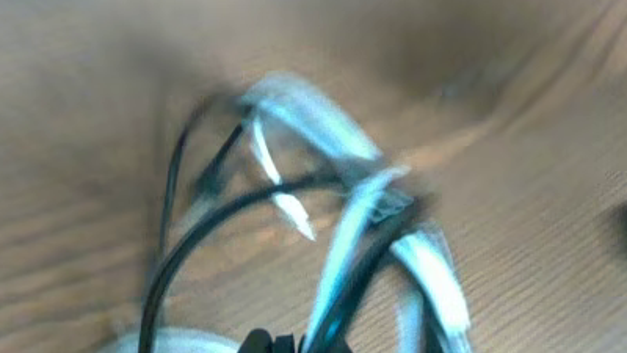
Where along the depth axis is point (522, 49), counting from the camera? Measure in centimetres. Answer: Looks like 39 centimetres.
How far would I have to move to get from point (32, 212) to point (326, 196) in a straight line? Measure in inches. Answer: approx 6 inches
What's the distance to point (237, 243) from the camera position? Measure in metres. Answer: Roughly 0.28 metres from the viewpoint.
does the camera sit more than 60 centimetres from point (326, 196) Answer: no
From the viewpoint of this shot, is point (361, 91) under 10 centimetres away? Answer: no
